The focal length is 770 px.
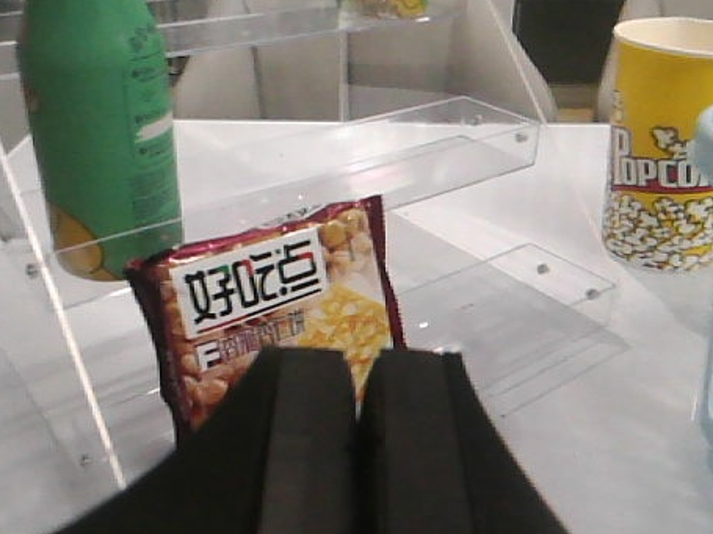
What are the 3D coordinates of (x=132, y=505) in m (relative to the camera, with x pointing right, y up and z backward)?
(-0.021, -0.023, -0.075)

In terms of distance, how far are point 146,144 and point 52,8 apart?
70mm

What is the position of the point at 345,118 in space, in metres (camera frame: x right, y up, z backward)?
(-0.015, 0.198, -1.013)

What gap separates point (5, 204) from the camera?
14.38 inches

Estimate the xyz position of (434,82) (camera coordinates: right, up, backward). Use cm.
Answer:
(10.9, 25.6, -105.3)

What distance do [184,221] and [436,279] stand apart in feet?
0.842

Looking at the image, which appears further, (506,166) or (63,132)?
(506,166)

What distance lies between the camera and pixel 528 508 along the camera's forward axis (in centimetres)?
8.1

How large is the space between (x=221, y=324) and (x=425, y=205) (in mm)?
378

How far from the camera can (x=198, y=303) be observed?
1.162 feet

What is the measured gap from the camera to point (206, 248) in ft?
1.179

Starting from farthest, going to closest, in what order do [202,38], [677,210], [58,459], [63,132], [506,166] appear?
[677,210], [506,166], [202,38], [58,459], [63,132]

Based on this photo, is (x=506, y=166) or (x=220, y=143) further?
(x=220, y=143)

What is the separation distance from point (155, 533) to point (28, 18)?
0.321 metres

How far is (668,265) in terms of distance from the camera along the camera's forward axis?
598 millimetres

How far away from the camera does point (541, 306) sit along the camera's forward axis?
557mm

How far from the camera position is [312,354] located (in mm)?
112

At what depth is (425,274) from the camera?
0.595 m

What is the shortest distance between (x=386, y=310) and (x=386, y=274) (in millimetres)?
20

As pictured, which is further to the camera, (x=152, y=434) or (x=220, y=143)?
(x=220, y=143)

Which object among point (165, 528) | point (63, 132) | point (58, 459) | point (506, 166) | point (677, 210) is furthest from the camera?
point (677, 210)

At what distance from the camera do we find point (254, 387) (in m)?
0.101

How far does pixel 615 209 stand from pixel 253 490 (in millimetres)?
574
